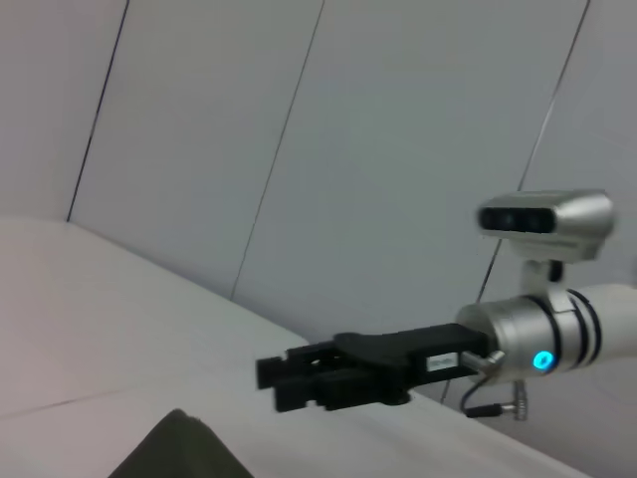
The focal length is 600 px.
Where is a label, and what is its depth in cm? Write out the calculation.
Pixel: (439, 362)
Edge pixels: (426, 365), (457, 359)
Span in pixels = √((457 - 426)² + (365 - 359)²) = 32 px
True span ≈ 2.3 cm
Depth = focal length · true span / span in pixels = 600 · 2.3 / 32 = 43.1 cm
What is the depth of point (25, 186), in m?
1.04
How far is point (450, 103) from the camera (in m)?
0.87
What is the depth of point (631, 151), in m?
0.78
